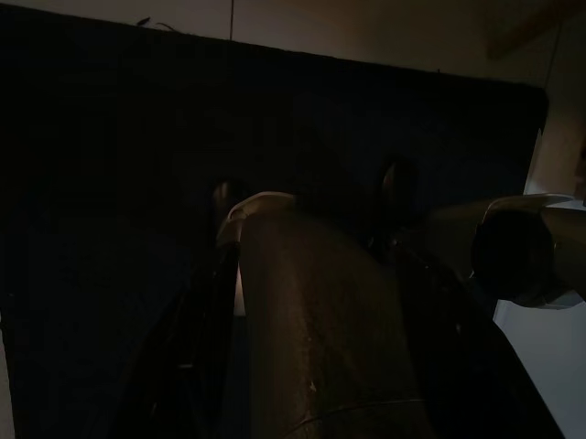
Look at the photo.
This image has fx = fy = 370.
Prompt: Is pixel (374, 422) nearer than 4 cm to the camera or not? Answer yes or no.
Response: no

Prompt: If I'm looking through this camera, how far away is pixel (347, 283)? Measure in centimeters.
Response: 12.7 cm

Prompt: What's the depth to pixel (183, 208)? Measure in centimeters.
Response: 57.1 cm

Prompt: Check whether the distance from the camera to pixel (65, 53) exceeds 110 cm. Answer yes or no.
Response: no

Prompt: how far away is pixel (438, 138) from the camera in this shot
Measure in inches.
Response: 23.9 in

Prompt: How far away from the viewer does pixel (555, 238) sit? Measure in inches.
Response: 11.2 in

